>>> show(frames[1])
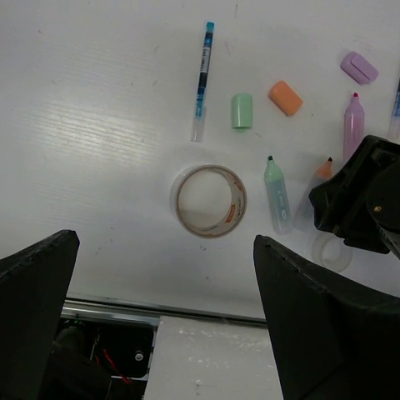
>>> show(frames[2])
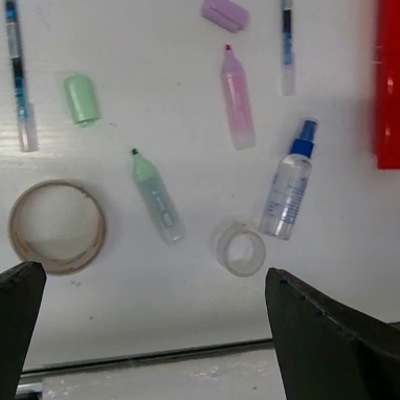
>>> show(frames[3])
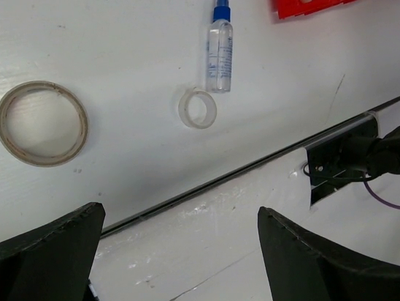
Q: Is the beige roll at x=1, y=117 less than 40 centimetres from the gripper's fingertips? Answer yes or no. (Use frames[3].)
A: Yes
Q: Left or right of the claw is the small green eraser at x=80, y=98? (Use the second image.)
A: Left
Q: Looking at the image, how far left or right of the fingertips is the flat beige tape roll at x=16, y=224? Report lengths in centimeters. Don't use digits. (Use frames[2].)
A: Thirteen centimetres left
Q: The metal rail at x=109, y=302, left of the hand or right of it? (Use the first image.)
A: Left
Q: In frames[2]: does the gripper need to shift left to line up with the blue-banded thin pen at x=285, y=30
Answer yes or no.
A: No
